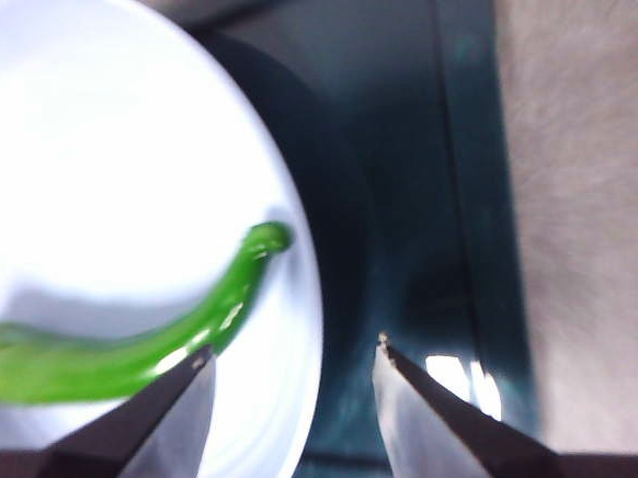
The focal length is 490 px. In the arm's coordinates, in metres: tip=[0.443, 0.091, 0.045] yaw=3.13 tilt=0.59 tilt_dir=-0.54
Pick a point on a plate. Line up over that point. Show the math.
Plate: at (80, 144)
Where the gripper would land: (307, 351)
Gap right in the picture: about -0.102 m
Gap up in the picture: about 0.064 m
Picture right, in the arm's axes = (cos(yaw), sin(yaw)) = (cos(3.13), sin(3.13)) = (-1.000, 0.012)
Picture up, in the arm's axes = (-sin(yaw), cos(yaw)) = (-0.012, -1.000)
Move = gap right * picture right + gap up * picture up = -0.102 * (-1.000, 0.012) + 0.064 * (-0.012, -1.000) = (0.101, -0.065) m
Target = tip + move = (0.443, 0.091) + (0.101, -0.065) = (0.544, 0.026) m
Length of the move = sqrt(0.101^2 + (-0.065)^2) = 0.120 m
Already lined up (within 0.02 m)? 0.120 >= 0.02, so no
